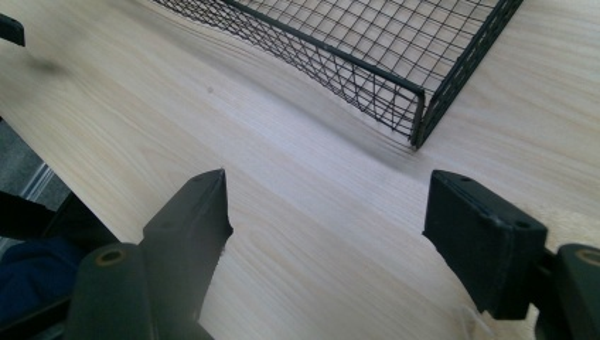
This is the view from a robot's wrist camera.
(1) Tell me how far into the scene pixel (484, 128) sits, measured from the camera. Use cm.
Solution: 20.5
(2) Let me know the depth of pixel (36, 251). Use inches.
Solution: 13.5
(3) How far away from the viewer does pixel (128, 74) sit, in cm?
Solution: 31.1
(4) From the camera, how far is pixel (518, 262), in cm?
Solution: 6.8
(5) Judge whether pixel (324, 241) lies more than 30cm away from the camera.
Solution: No.
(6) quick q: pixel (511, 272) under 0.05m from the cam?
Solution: No.
